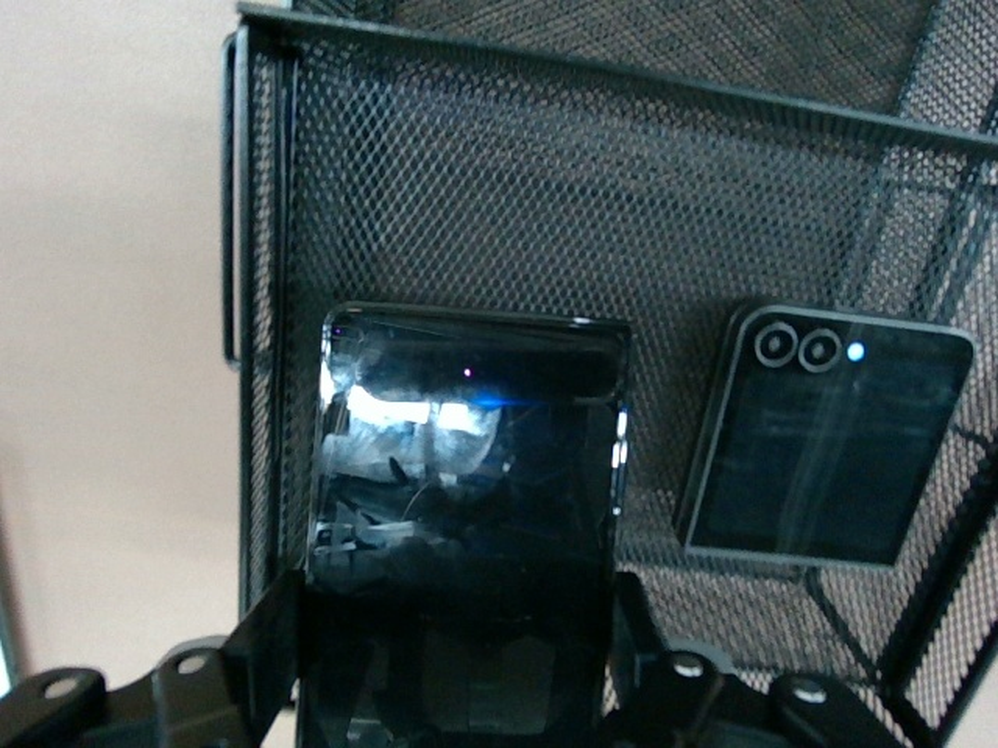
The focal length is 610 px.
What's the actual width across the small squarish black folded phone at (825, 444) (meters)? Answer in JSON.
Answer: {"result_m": 0.073}
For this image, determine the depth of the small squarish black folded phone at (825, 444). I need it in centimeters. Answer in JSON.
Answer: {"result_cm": 18.1}
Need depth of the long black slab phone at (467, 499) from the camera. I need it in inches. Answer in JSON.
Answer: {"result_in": 5.5}
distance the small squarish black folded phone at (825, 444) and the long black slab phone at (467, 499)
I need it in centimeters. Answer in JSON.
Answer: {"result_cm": 11.4}
